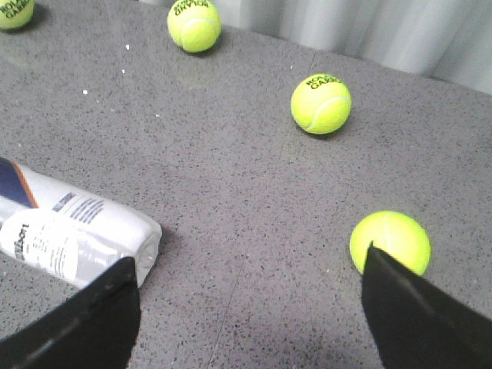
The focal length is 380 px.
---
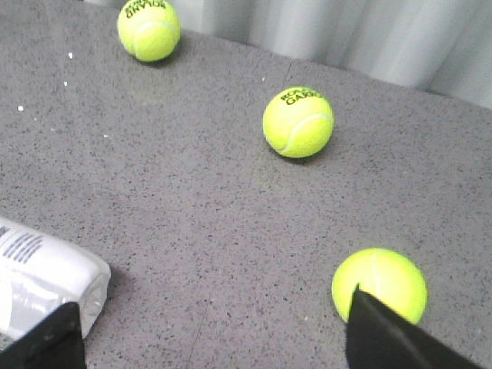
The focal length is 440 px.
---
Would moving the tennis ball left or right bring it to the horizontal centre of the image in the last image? left
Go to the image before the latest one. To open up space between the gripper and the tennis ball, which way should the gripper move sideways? left
